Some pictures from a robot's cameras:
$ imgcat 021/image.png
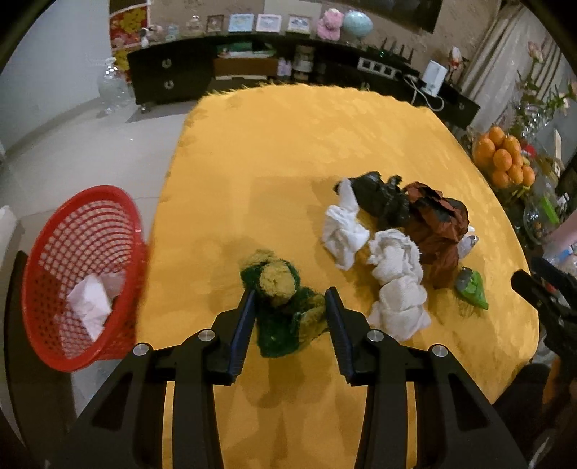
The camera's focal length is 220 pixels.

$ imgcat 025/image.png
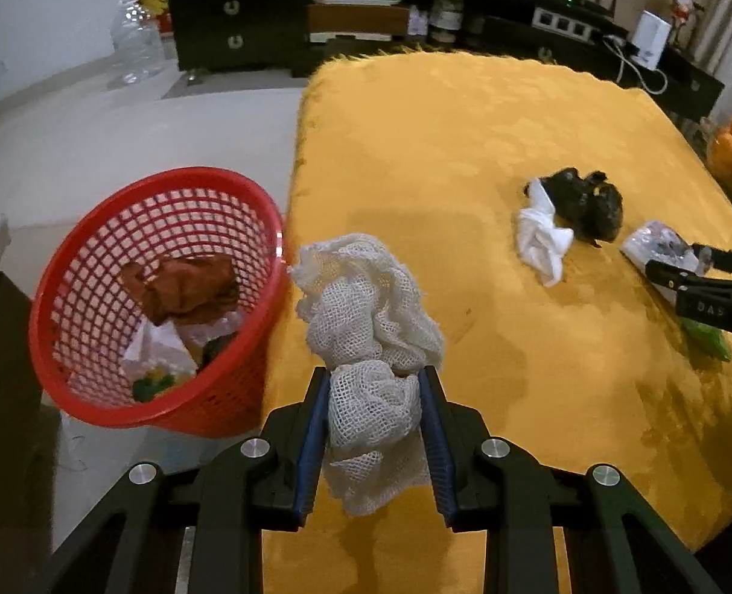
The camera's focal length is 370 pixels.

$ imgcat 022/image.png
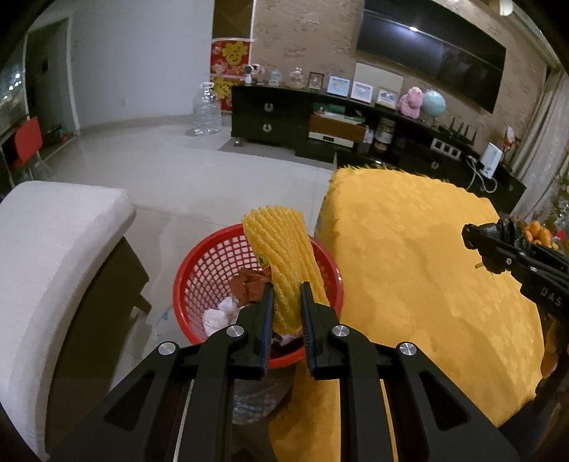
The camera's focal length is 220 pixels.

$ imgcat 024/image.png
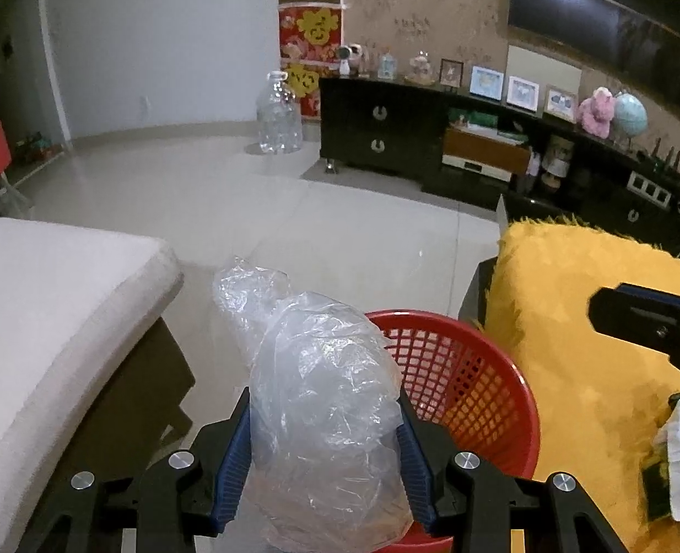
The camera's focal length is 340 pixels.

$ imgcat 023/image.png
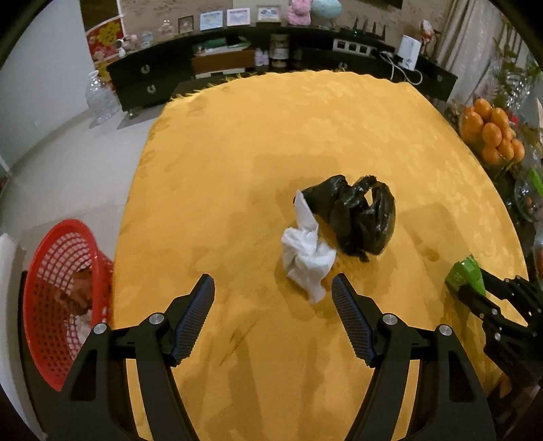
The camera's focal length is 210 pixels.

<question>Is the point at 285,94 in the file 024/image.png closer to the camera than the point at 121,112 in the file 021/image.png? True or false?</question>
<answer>false</answer>
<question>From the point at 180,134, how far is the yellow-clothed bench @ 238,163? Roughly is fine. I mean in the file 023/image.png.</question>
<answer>roughly 4 inches</answer>
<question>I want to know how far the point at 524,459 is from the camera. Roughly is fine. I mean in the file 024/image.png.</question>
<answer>roughly 8 inches</answer>
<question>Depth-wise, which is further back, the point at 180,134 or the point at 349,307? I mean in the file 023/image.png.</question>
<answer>the point at 180,134</answer>
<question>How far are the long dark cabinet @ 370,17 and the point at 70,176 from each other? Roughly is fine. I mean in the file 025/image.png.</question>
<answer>roughly 46 inches</answer>
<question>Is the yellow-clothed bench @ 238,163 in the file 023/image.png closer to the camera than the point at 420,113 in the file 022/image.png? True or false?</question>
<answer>true</answer>
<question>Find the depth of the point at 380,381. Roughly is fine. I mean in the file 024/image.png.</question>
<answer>roughly 4 inches</answer>
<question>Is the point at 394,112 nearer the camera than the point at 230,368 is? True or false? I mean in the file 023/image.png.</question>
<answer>false</answer>
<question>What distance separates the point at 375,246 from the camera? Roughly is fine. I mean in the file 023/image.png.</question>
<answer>roughly 5 inches</answer>
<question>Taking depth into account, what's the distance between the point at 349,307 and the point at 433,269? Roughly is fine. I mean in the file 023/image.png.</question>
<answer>roughly 6 inches</answer>
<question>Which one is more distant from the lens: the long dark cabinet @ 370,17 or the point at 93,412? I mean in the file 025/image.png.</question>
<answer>the long dark cabinet @ 370,17</answer>
